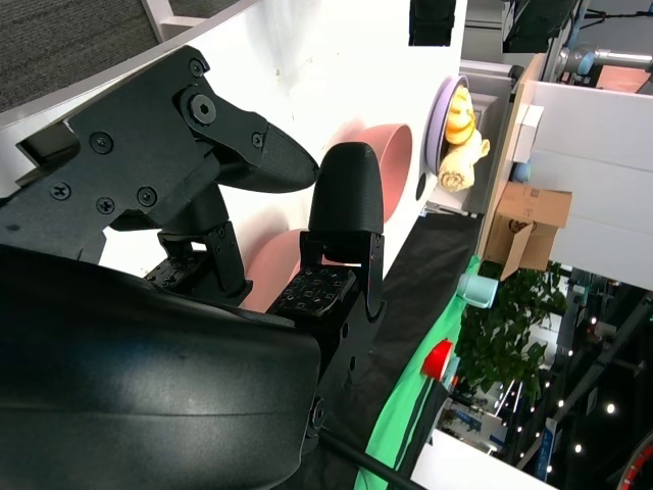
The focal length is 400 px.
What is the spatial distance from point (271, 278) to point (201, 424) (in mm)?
263

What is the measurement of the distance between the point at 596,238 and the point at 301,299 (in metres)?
2.438

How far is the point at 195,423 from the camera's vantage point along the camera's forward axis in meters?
0.064

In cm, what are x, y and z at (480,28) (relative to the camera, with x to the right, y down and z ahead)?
(69.1, -100.7, 182.5)

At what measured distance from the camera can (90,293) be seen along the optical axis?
0.199ft

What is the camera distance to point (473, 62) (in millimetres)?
1842

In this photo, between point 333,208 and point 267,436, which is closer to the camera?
point 267,436

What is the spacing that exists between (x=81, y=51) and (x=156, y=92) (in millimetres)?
902

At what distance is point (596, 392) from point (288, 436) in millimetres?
6323

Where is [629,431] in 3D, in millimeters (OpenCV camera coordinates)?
(3621, 2215, 4804)

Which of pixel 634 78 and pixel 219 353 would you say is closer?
pixel 219 353

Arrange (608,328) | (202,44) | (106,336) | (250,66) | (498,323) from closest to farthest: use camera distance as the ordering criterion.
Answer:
(106,336) < (202,44) < (250,66) < (498,323) < (608,328)

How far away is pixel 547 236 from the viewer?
6.664 ft

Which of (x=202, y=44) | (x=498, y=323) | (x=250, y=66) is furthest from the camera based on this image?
(x=498, y=323)

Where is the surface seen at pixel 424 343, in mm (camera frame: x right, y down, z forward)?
(223, 223, 938)

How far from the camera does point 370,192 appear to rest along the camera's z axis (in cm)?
13.9

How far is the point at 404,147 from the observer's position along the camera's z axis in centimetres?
47.1

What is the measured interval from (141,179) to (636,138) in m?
2.227

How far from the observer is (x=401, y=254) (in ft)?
3.500

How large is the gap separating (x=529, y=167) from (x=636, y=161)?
44.7 centimetres

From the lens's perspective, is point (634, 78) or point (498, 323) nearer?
point (634, 78)

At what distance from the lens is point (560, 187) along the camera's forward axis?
2047mm

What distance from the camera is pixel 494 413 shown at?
4.916m
